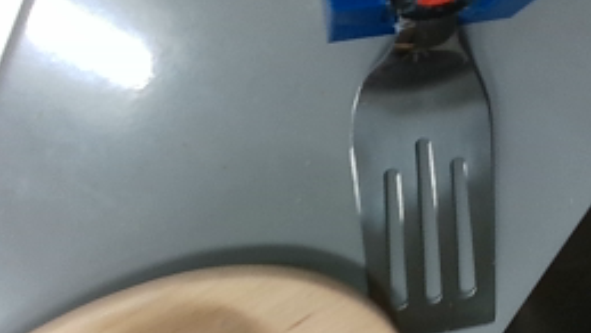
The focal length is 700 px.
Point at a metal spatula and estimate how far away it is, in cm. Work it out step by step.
Position in the image: (423, 122)
Edge pixels: (352, 153), (491, 149)
Size in pixels = √((491 − 352)² + (153 − 149)²) = 139 px
True size ≈ 4.2 cm
Distance = focal length × true size ÷ size in pixels = 700 × 4.2 ÷ 139 = 21.2 cm
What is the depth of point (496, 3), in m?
0.162
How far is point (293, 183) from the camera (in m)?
0.209
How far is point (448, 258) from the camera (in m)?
0.225
